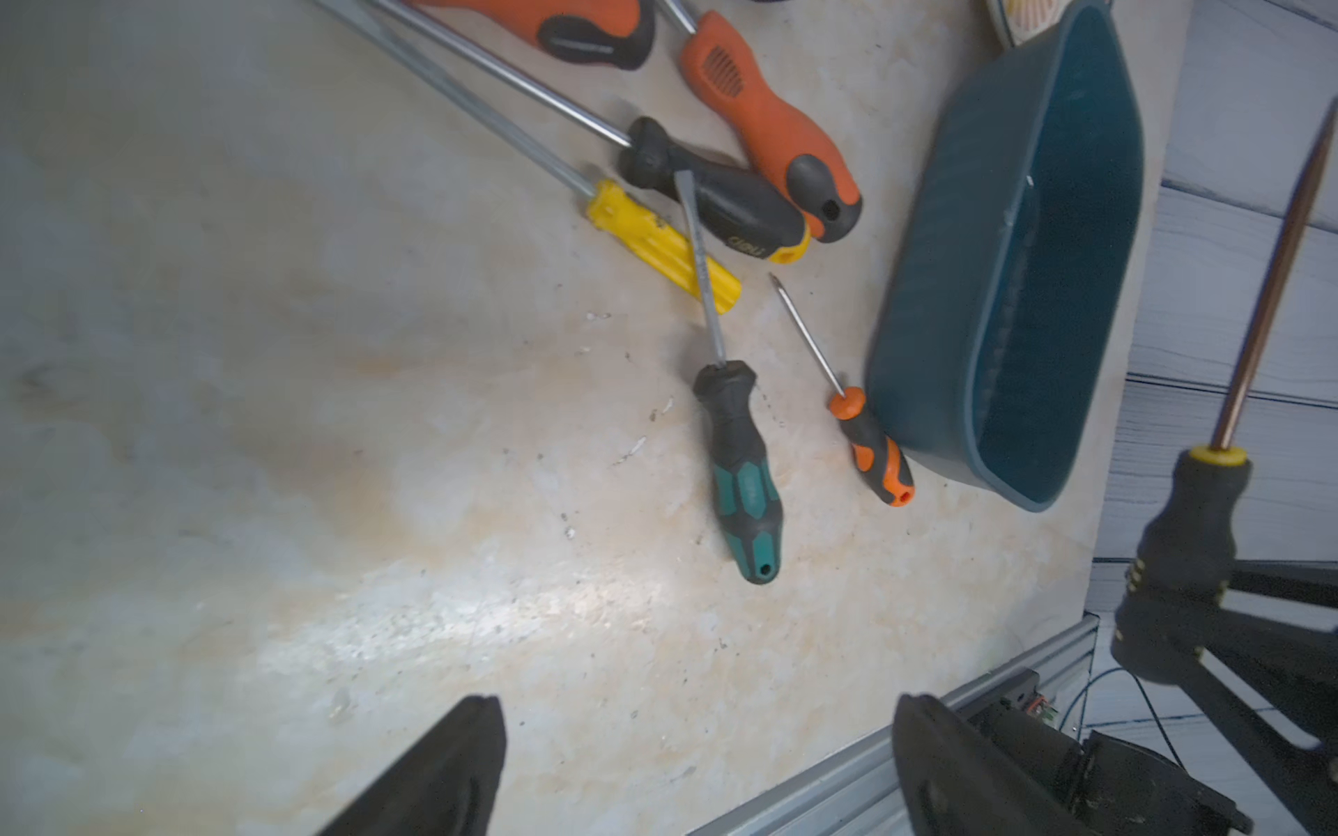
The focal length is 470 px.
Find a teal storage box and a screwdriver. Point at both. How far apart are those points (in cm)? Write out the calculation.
Teal storage box: at (1061, 146), depth ≈ 32.7 cm
Screwdriver: at (750, 512), depth ≈ 20.1 cm
Difference in the image plane ≈ 32.3 cm
Depth difference = 32.7 - 20.1 = 12.6 cm
Distance = sqrt(difference in the image plane^2 + depth difference^2) = sqrt(32.3^2 + 12.6^2) = 34.7 cm
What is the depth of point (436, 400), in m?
0.152
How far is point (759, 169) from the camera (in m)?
0.200
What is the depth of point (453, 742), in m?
0.077
